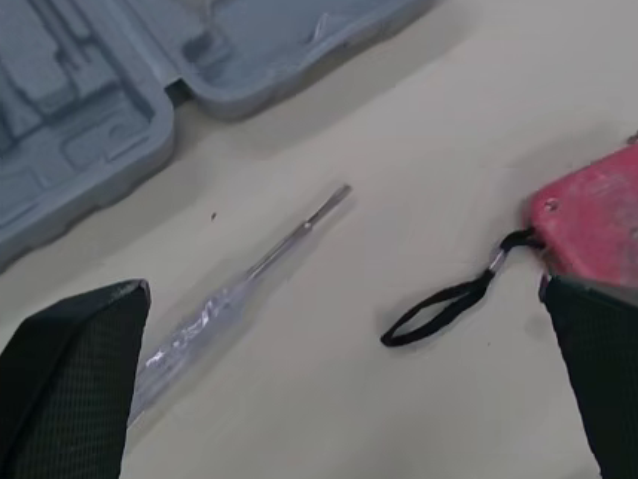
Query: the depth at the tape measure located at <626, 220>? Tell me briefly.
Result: Estimated at 22.4cm.
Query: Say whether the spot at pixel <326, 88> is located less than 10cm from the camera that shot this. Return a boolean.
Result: False
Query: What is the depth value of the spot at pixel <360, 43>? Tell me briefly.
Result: About 25.0cm from the camera.
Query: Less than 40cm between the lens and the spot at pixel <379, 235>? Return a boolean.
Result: True
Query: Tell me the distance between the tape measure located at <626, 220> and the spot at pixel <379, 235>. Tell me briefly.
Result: About 9.3cm.
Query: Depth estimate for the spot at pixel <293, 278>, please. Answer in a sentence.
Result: That's 21.4cm.
